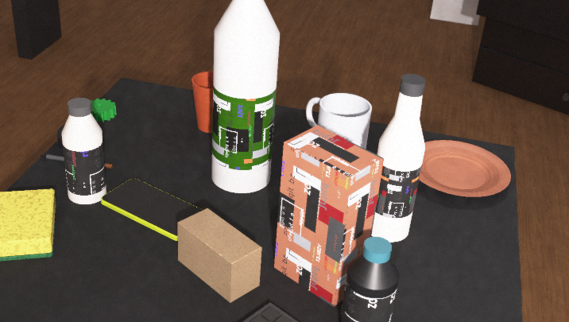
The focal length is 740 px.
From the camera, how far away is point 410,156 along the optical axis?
36.62 inches

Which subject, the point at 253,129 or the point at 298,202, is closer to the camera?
the point at 298,202

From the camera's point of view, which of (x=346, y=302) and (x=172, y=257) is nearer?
(x=346, y=302)

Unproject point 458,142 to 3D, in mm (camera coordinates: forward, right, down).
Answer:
(1214, 288, -30)

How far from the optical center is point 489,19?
2.755 metres

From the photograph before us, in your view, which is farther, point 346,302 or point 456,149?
point 456,149

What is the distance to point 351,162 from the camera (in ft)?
2.670

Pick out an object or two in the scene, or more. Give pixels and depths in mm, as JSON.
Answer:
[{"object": "box", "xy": [219, 254], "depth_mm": 863}, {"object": "gear", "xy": [102, 110], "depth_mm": 1222}, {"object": "phone", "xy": [149, 207], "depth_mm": 1020}]

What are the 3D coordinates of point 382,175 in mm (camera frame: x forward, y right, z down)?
(957, 128, 19)

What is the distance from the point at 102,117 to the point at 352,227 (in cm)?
55.4

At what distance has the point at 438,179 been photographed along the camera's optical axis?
113.6cm

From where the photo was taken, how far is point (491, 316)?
0.892 metres

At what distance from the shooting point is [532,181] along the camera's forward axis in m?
2.320

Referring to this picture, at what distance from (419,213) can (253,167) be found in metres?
0.249

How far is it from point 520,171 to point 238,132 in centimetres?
157.9

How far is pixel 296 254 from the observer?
90.2cm

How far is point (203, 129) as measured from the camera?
47.84 inches

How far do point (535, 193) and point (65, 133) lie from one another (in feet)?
5.483
